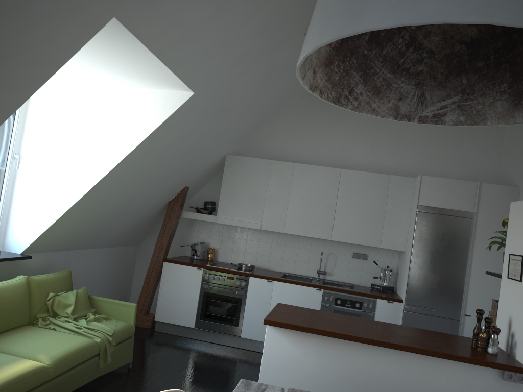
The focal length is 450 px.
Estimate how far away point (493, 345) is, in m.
3.03
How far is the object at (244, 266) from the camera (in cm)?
590.9
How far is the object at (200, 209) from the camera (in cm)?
621.6
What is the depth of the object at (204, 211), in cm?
616.5
